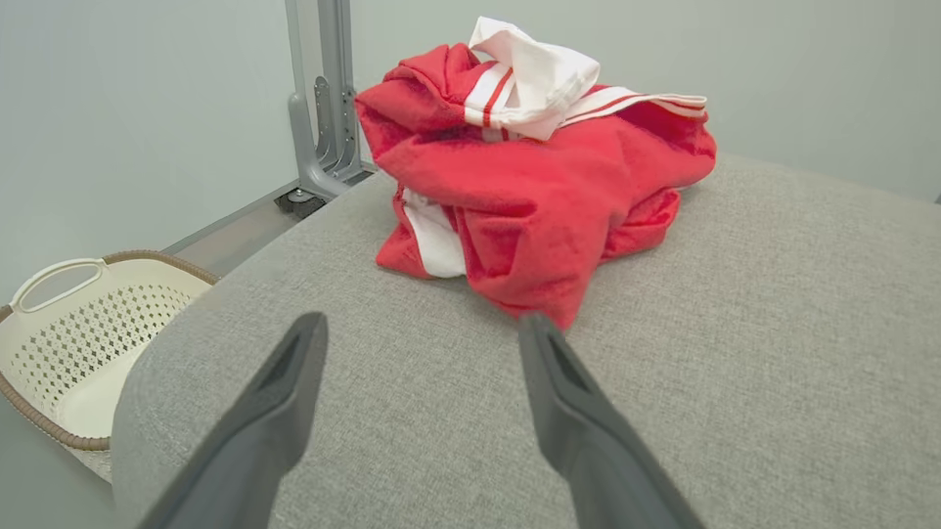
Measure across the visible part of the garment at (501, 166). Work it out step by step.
Real size: about 19.0 cm
Endpoints: (357, 112), (665, 229)
Size in the image = sqrt((665 - 357)^2 + (229 - 112)^2) = 329 px
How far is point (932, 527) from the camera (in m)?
0.164
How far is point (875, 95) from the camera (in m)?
0.572
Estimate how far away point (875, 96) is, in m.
0.572
